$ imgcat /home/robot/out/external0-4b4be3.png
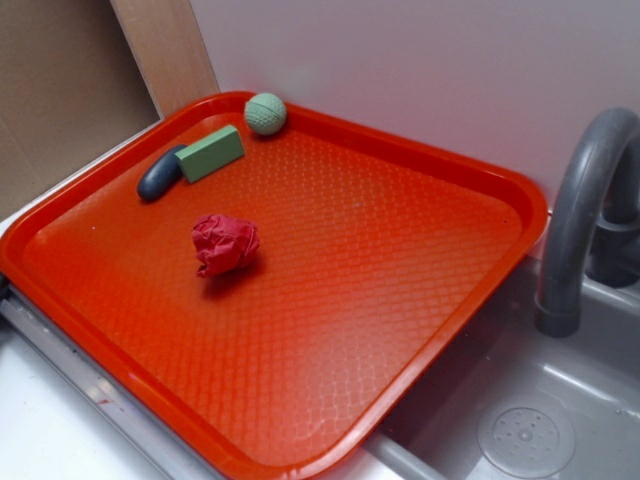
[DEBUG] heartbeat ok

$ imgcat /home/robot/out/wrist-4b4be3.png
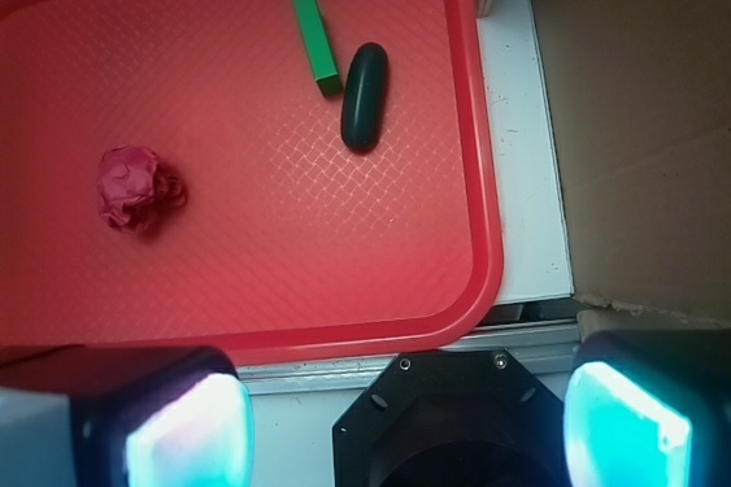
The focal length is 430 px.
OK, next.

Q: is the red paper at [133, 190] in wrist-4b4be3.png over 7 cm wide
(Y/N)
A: N.
